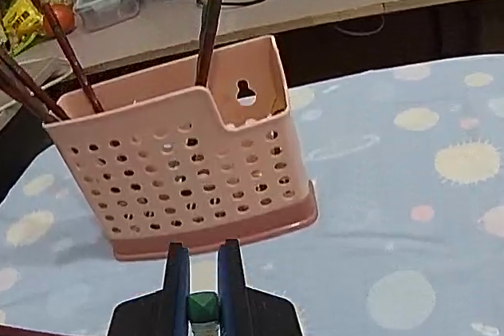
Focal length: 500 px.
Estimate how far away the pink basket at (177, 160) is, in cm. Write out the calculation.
Physical size ~ 17.9 cm
Opposite edges: (79, 187), (295, 128)
Size in pixels = sqrt((295 - 79)**2 + (187 - 128)**2) = 224 px
Distance from the camera = focal length * physical size / size in pixels = 500 * 17.9 / 224 = 40.0 cm
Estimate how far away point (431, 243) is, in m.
0.330
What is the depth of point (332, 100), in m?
0.551
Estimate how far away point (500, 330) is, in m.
0.249
